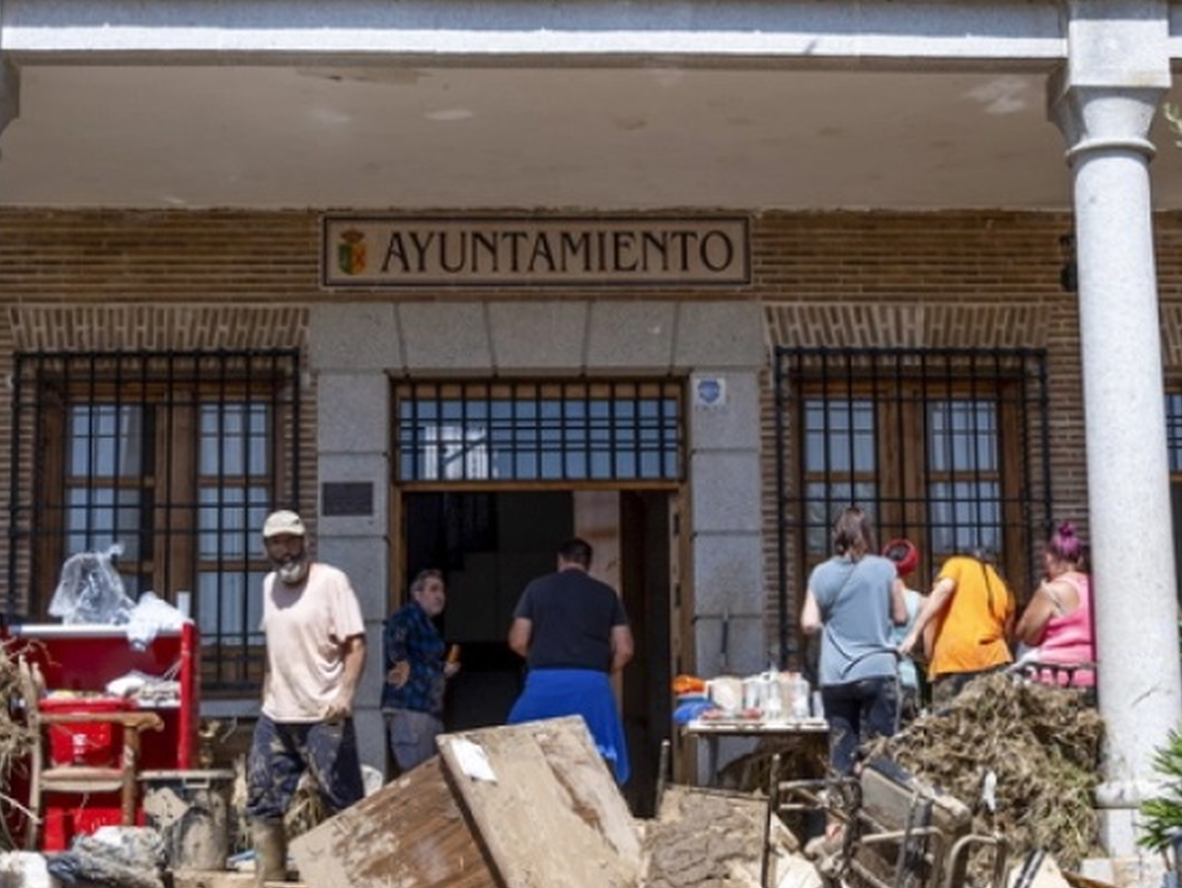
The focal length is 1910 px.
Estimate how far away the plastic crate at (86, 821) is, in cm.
914.1
